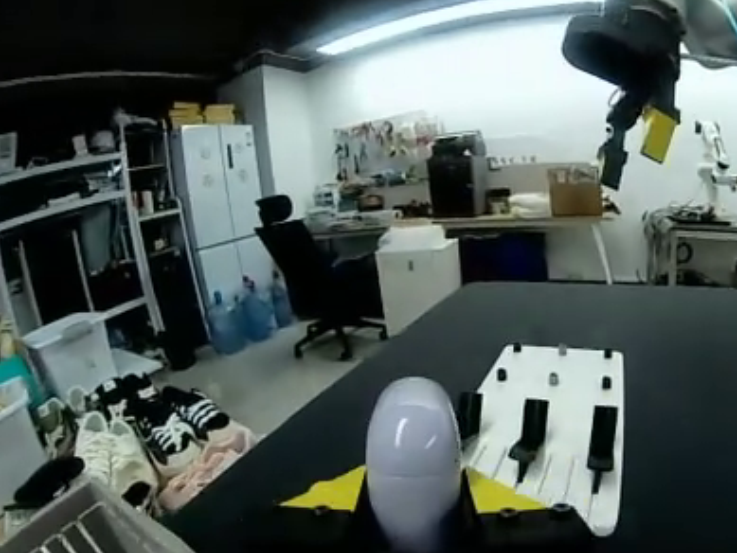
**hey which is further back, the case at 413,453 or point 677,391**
point 677,391

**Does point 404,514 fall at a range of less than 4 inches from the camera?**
yes

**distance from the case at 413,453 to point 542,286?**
31.6 inches

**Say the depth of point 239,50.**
141.1 inches

